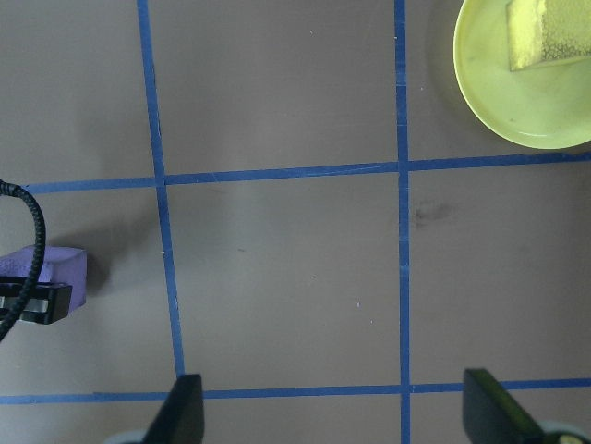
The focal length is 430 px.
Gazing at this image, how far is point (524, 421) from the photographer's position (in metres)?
0.11

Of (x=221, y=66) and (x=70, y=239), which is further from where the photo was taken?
(x=70, y=239)

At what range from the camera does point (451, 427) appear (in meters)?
0.47

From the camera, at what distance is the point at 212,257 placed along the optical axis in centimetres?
44.6

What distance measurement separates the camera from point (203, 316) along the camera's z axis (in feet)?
1.50

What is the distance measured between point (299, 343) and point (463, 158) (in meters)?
0.25

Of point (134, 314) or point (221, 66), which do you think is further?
point (134, 314)

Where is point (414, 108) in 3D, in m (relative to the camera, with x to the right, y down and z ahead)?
(0.111, -0.108, 0.411)

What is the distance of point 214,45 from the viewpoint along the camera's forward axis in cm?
40.9

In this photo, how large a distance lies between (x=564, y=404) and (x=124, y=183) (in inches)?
20.59

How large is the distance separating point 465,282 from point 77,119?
0.43 metres

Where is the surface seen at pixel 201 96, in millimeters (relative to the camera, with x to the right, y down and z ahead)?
(-95, -122, 417)

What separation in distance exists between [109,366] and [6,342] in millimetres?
119

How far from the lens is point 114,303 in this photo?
46.0 centimetres

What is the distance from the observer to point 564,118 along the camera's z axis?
0.40m

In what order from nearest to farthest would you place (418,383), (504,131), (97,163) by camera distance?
(504,131)
(97,163)
(418,383)

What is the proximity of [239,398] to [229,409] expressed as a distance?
0.060 ft

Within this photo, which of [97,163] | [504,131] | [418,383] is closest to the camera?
[504,131]

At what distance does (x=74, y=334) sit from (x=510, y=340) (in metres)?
0.47

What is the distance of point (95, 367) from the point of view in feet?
1.56

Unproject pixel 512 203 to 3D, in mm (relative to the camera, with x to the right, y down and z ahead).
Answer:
(212, -18, 423)

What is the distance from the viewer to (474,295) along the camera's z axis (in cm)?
44.1
